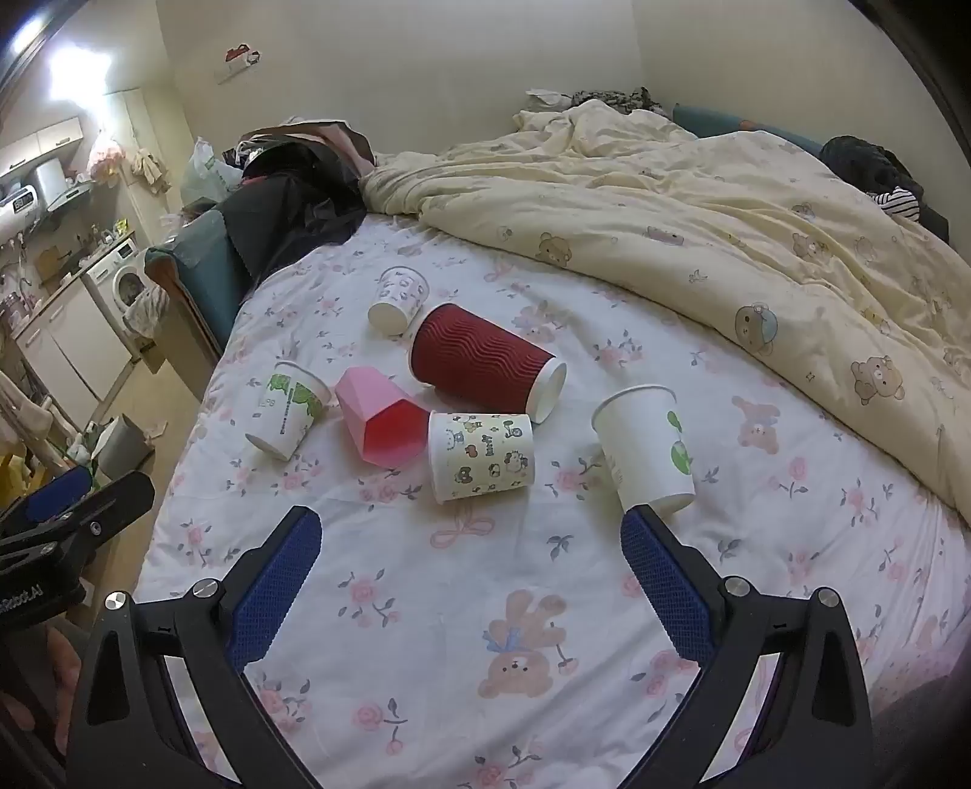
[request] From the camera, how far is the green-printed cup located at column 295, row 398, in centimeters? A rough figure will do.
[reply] Around 33 cm.
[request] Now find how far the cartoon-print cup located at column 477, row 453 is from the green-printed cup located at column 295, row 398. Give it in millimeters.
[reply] My estimate is 193 mm.
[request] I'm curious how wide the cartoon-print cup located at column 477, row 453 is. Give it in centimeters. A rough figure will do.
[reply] Maybe 7 cm.
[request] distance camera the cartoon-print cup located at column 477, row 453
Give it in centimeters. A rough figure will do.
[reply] Depth: 25 cm.
